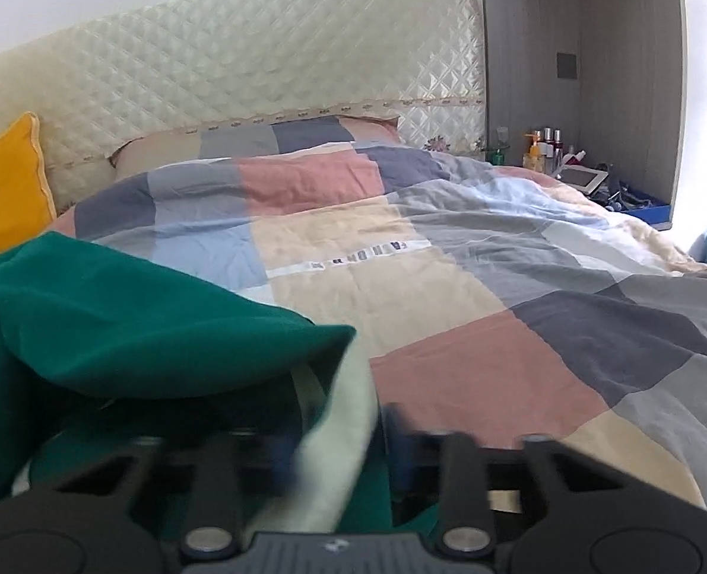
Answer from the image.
In terms of distance to the camera, between the surface at (500, 265) and the surface at (287, 115) the larger belongs to the surface at (287, 115).
Along the camera's viewing axis, the surface at (72, 192) is 95 centimetres out.
The straight-line distance between the surface at (438, 177) and the surface at (287, 115) is 44 centimetres.
The surface at (438, 177) is at a depth of 84 centimetres.
In camera coordinates, the surface at (212, 498) has a depth of 6 centimetres.
Out of the surface at (563, 238) and the surface at (649, 318), closest to the camera is the surface at (649, 318).
The distance from the surface at (72, 192) to the surface at (212, 498) is 116 centimetres.
